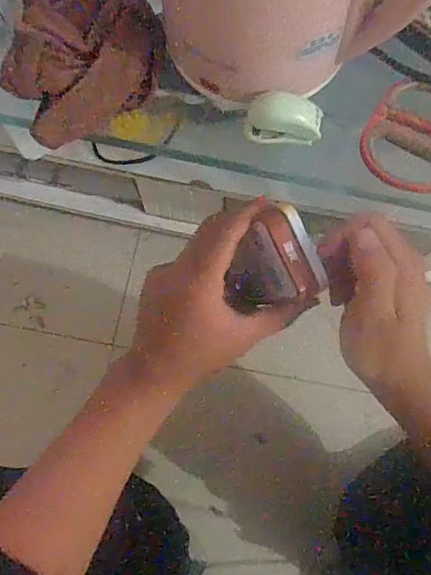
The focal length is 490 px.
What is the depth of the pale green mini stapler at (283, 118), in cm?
39.9
